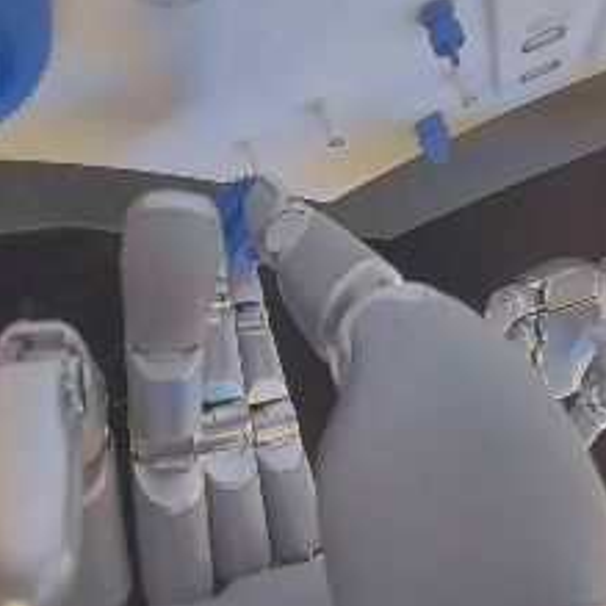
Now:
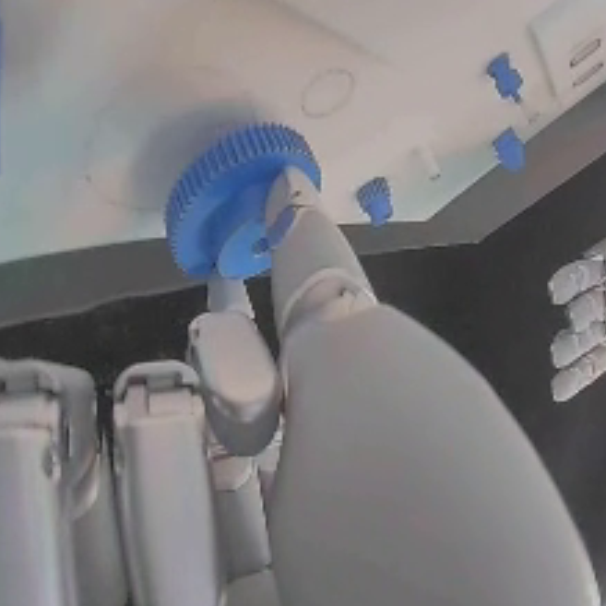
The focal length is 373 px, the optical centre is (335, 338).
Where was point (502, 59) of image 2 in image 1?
[444, 4]
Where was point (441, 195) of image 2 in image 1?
[346, 172]
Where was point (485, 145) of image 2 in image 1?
[406, 125]
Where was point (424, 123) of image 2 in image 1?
[330, 65]
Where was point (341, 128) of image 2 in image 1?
[207, 36]
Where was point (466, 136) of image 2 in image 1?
[384, 104]
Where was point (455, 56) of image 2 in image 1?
out of view
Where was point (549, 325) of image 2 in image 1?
hidden
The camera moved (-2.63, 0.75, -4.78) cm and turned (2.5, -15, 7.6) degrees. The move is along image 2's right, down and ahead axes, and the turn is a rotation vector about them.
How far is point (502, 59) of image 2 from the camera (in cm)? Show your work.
In image 1: (444, 4)
Lens distortion: too large to triangulate
Estimated depth ≈ 16.2 cm
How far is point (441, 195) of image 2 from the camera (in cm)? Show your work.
In image 1: (346, 172)
Lens distortion: too large to triangulate
Estimated depth ≈ 33.2 cm
